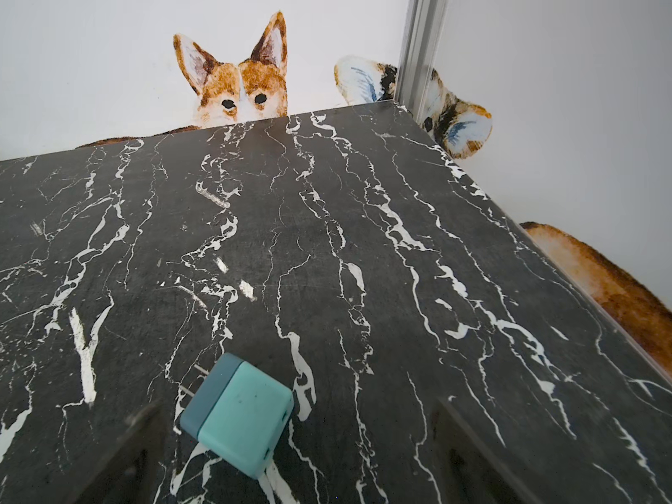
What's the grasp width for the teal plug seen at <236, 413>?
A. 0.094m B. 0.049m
B. 0.049m
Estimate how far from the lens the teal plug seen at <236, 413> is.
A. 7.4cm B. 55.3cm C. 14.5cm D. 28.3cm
C. 14.5cm
